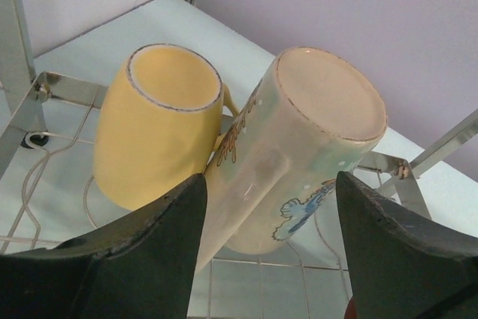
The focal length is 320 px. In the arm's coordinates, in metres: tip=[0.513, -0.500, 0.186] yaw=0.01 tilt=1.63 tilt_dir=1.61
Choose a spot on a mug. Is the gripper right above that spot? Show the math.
Mug: at (310, 123)
Where the gripper would land: (193, 291)
Error right in the picture ≈ 0.013 m
Error up in the picture ≈ 0.022 m
Picture right, in the arm's axes = (cos(yaw), sin(yaw)) = (cos(0.01), sin(0.01)) = (1.000, 0.010)
Picture up, in the arm's axes = (-sin(yaw), cos(yaw)) = (-0.010, 1.000)
Move = error right * picture right + error up * picture up = 0.013 * (1.000, 0.010) + 0.022 * (-0.010, 1.000) = (0.013, 0.022) m
Target = tip + move = (0.513, -0.500) + (0.013, 0.022) = (0.526, -0.478) m
Length of the move = sqrt(0.013^2 + 0.022^2) = 0.026 m
Lined up (within 0.02 m)? 0.026 >= 0.02, so no
